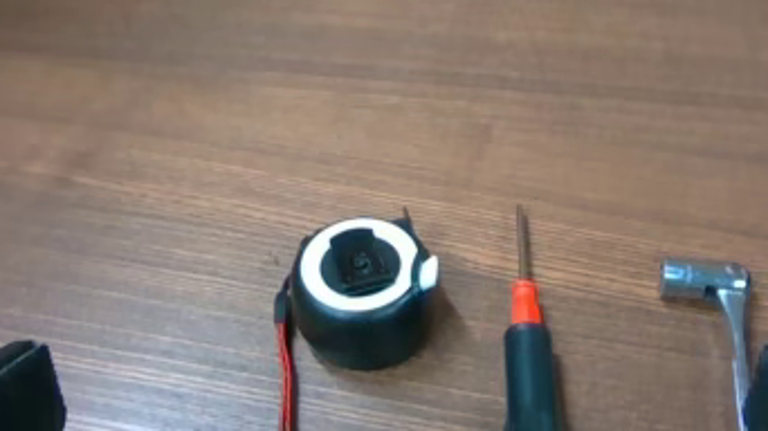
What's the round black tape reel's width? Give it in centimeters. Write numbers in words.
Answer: five centimetres
